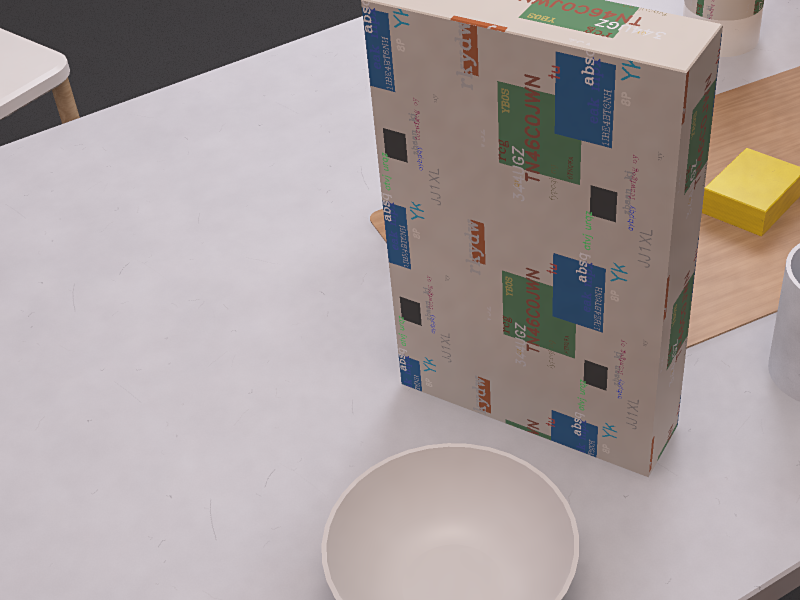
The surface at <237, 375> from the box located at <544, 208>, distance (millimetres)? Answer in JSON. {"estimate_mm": 309}
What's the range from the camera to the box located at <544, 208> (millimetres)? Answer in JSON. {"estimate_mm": 711}
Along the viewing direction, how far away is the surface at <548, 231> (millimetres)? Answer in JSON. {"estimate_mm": 720}
